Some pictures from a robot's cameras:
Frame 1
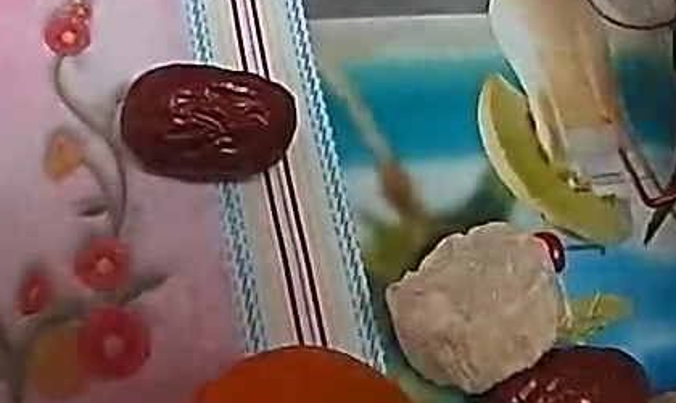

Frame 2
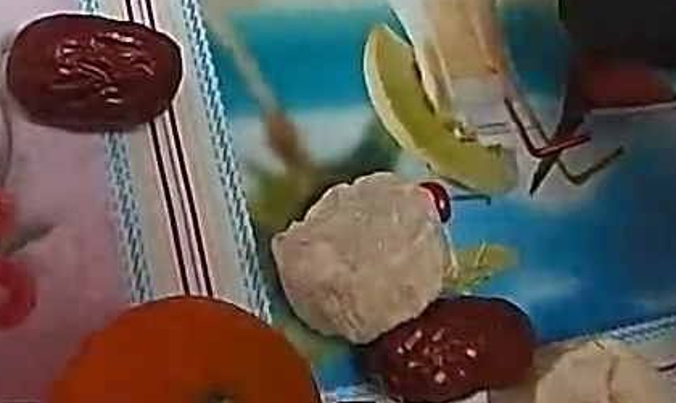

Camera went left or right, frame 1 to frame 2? Right
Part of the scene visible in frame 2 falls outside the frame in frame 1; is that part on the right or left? Right
